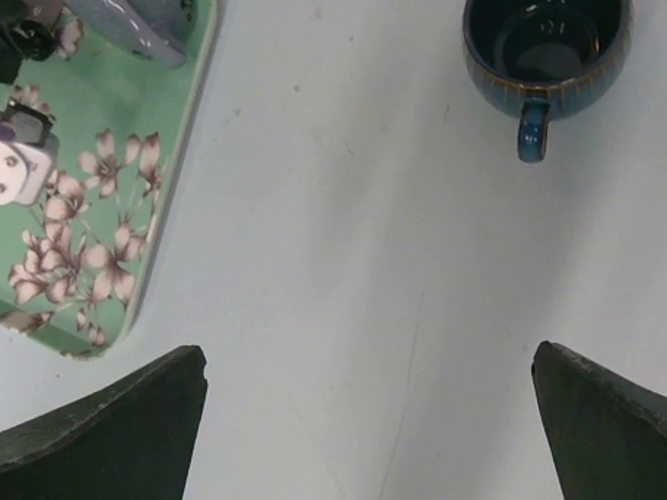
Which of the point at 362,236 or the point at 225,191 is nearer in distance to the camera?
the point at 362,236

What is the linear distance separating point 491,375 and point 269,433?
15.8 cm

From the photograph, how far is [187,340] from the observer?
0.417 metres

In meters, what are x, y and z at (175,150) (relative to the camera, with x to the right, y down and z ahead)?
(-0.111, -0.070, 0.419)

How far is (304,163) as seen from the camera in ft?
1.275

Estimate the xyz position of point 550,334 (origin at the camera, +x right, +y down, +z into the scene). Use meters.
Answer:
(0.127, 0.049, 0.323)

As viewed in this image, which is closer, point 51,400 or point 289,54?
point 289,54

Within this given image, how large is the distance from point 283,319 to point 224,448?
104 millimetres

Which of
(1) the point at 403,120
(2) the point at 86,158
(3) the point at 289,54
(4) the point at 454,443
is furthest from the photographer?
(2) the point at 86,158

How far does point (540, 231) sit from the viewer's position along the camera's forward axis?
0.329m

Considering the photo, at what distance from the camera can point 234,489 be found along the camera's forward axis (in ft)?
1.305

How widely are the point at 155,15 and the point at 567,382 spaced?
0.360 meters

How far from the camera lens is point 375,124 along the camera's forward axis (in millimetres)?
371

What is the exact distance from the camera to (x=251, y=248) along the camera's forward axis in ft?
1.314

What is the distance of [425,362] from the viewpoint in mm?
351

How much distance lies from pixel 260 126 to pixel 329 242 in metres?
0.096

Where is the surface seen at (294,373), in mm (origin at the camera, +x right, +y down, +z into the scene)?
(-26, 84, 384)

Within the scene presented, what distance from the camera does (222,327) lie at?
40.6 centimetres

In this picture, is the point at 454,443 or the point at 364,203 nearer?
the point at 454,443

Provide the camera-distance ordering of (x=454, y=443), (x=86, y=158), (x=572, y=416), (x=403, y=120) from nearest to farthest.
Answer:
1. (x=572, y=416)
2. (x=454, y=443)
3. (x=403, y=120)
4. (x=86, y=158)

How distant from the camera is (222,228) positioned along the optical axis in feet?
1.345

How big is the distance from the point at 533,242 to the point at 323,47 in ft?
0.617

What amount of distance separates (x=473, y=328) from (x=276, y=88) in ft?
0.684
